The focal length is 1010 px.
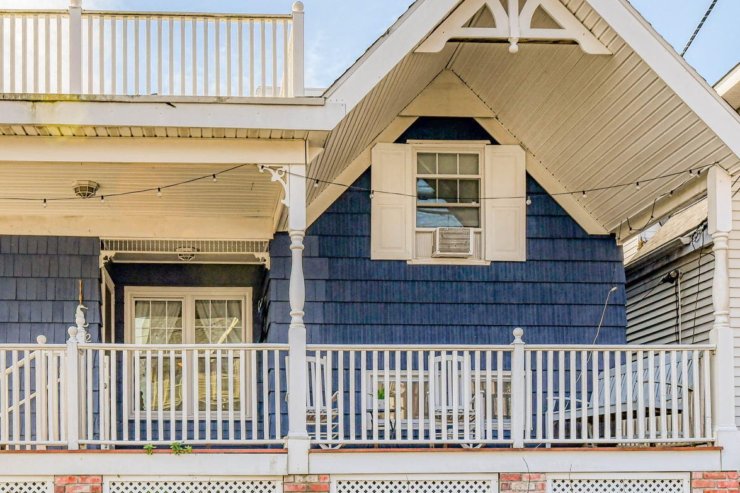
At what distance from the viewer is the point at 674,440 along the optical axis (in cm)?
925

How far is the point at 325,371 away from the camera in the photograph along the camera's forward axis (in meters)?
9.34

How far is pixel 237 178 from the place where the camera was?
35.0ft

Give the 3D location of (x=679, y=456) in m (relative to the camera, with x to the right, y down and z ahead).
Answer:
(2.81, 1.91, 9.19)

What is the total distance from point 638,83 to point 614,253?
2.67 metres

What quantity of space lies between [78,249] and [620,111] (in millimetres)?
6236

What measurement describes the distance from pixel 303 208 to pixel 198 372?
2978 millimetres

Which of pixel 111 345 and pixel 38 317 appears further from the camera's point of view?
pixel 38 317

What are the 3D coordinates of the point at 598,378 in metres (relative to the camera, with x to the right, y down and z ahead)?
(2.49, 1.45, 11.06)

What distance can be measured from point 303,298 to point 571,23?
3.58 meters

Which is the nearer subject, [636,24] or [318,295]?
[636,24]

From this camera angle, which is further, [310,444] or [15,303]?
[15,303]

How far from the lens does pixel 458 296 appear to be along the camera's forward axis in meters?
11.6

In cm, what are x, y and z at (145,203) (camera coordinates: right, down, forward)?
(-258, -49, 1149)

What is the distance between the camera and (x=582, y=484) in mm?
9155

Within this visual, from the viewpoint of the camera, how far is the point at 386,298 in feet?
37.7

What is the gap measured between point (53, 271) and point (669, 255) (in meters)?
7.89

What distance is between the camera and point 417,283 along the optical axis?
1154 centimetres

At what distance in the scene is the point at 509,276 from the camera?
11696 millimetres

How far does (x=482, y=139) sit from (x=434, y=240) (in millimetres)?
1305

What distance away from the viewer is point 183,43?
361 inches
